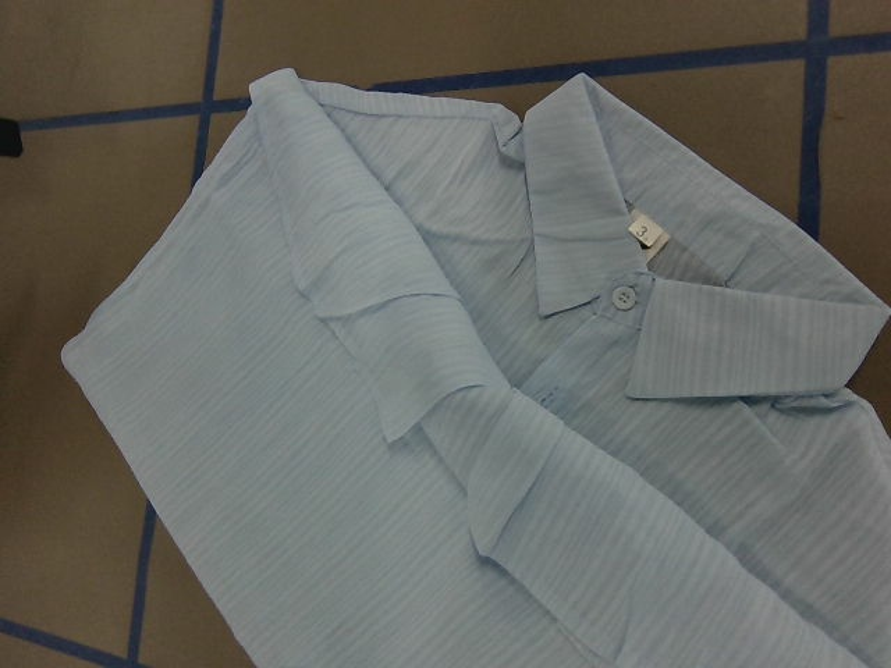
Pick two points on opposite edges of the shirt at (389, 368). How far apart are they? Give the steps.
True size ~ 50.4 cm
Edges: (67, 368), (855, 368)
Size in pixels = 855 - 67 = 788 px
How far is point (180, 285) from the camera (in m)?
0.447
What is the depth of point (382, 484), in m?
0.381
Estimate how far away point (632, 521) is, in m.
0.311
